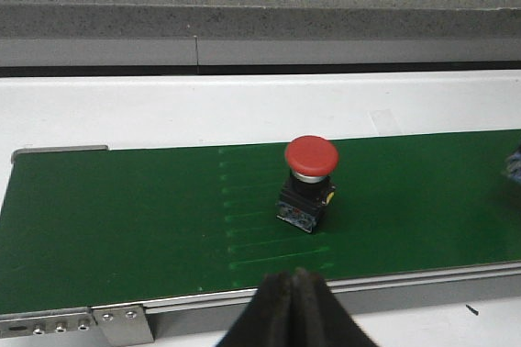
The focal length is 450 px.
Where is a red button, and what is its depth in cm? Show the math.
Position in the image: (311, 155)
Endpoints: (285, 155), (338, 155)
Size in the image = 338 − 285 = 53 px
True size ≈ 3.7 cm
Distance = focal length × true size / size in the image = 450 × 3.7 / 53 = 31.4 cm
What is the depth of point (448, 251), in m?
0.367
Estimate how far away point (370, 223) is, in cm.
37.8
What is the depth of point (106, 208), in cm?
36.3
